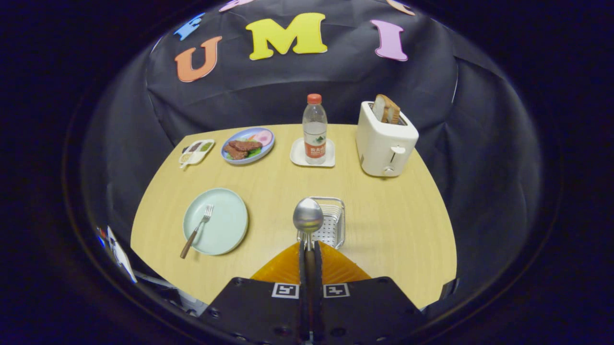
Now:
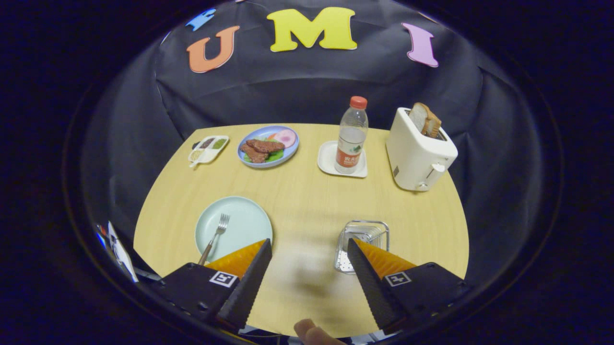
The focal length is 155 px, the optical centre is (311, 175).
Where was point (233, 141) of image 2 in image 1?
[218, 144]
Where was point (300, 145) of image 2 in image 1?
[276, 143]
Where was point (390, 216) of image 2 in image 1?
[358, 201]
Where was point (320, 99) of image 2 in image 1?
[296, 102]
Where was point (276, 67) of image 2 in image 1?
[255, 74]
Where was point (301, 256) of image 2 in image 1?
[274, 238]
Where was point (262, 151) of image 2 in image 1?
[242, 150]
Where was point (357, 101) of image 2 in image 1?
[312, 97]
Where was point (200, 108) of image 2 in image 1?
[188, 115]
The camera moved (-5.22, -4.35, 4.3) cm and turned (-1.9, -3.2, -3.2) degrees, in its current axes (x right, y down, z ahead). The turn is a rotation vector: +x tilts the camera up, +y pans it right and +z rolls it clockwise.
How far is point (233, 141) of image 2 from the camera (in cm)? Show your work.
In image 1: (218, 144)
Lens distortion: too large to triangulate
Depth by eye: about 54.3 cm
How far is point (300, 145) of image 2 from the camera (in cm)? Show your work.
In image 1: (276, 143)
Lens distortion: too large to triangulate
Depth by eye: about 49.9 cm
